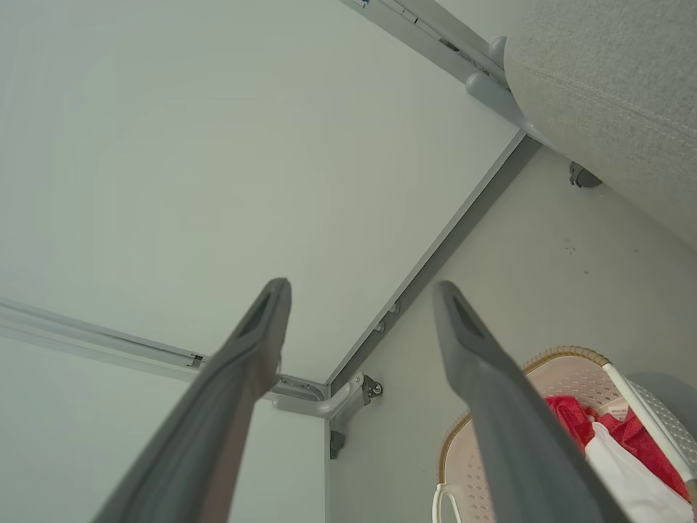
Which is at a greater distance from the camera, the spot at pixel (242, 44) or the spot at pixel (636, 170)? Tell me briefly.
=> the spot at pixel (242, 44)
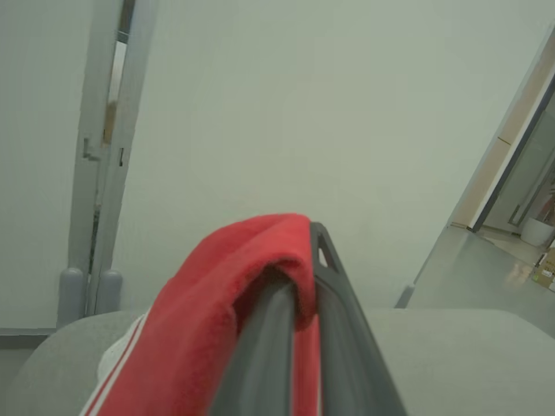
Which is at a greater distance from the camera, the spot at pixel (88, 91) or the spot at pixel (380, 120)? Tell me briefly.
=> the spot at pixel (380, 120)
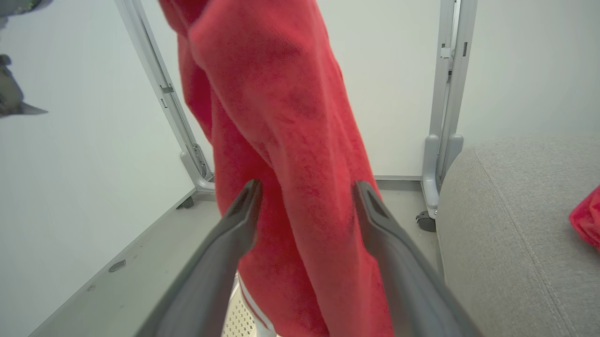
Which is at a greater distance from the camera, the spot at pixel (412, 46) or the spot at pixel (174, 62)? Tell me briefly.
=> the spot at pixel (174, 62)
